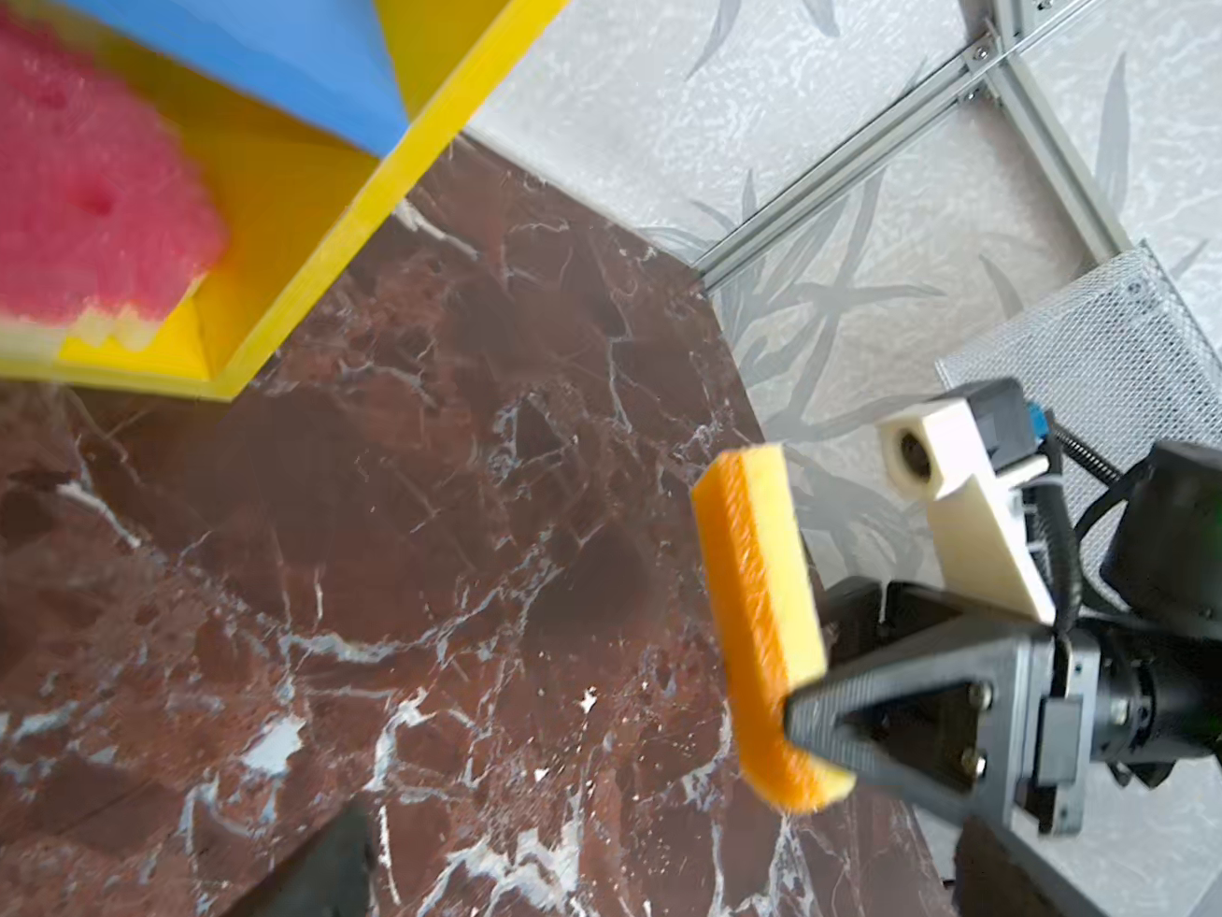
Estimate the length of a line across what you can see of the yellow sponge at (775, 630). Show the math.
Actual size ~ 3.4 cm
Edges: (720, 642), (818, 621)
Apparent size = sqrt((818 - 720)**2 + (642 - 621)**2) = 100 px
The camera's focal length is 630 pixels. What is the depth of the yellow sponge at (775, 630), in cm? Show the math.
Depth = focal length * actual size / apparent size = 630 * 3.4 / 100 = 21.4 cm
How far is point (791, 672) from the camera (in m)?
0.202
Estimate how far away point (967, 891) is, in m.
0.090
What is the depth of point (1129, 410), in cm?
55.9
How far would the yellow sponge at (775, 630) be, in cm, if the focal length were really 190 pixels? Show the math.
Depth = focal length * actual size / apparent size = 190 * 3.4 / 100 = 6.5 cm
